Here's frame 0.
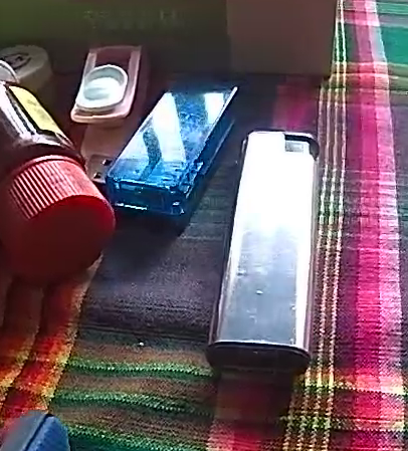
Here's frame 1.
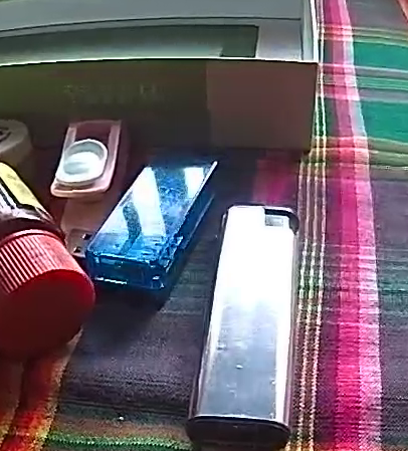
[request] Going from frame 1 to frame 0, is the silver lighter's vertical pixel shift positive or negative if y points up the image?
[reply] positive
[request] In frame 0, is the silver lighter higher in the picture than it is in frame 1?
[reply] yes
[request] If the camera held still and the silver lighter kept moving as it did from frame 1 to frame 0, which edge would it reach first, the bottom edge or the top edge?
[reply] the top edge
